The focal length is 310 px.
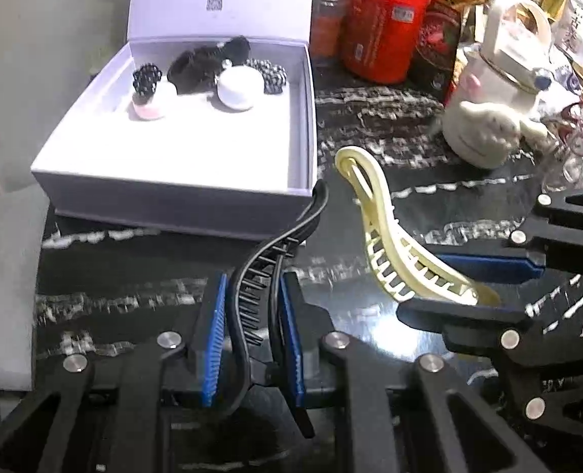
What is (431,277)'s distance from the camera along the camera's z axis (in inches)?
4.74

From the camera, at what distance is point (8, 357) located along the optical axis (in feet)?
1.182

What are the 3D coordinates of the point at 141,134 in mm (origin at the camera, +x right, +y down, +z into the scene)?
(-155, -103, 283)

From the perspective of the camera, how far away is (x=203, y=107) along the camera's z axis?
0.312 m

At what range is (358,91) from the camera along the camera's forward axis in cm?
36.8

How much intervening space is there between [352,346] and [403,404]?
23 millimetres

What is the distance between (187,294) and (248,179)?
11.5 cm

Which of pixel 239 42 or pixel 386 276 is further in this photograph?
pixel 239 42

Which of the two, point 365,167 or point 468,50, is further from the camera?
point 468,50

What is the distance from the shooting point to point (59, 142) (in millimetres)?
208

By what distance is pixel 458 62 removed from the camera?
347 mm

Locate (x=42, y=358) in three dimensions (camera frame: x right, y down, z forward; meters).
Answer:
(-0.180, 0.101, 0.165)

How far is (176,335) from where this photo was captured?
0.080 m

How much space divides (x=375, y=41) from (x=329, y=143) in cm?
16.6

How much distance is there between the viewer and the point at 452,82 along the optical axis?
35.6cm

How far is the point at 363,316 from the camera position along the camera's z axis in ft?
0.725

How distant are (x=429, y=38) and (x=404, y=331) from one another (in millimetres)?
381

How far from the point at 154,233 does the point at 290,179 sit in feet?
0.418

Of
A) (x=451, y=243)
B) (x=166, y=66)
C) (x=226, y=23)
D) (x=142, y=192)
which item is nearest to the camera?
(x=142, y=192)

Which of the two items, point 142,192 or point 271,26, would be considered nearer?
point 142,192

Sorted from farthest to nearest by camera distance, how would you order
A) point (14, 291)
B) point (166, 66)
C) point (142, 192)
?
1. point (14, 291)
2. point (166, 66)
3. point (142, 192)

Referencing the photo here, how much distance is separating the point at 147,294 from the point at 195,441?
4.39 inches

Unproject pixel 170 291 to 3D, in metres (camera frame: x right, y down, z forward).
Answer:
(-0.086, 0.041, 0.212)
